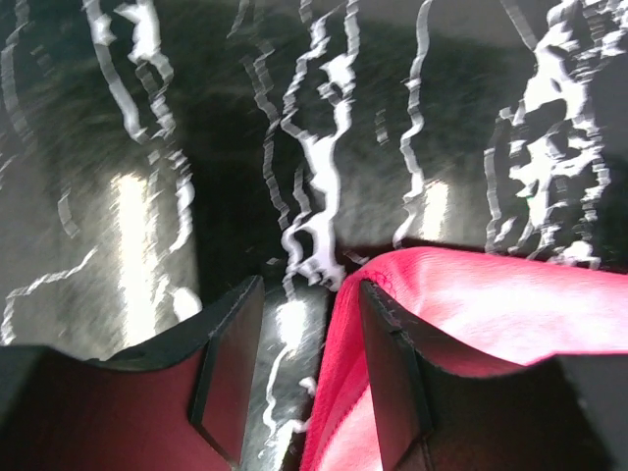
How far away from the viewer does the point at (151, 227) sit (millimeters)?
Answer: 138 mm
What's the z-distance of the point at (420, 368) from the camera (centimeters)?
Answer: 6.8 cm
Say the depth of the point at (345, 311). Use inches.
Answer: 6.3 in
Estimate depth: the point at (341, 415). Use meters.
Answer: 0.164 m
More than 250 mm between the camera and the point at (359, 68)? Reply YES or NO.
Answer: NO
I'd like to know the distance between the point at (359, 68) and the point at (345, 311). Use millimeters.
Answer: 95 mm
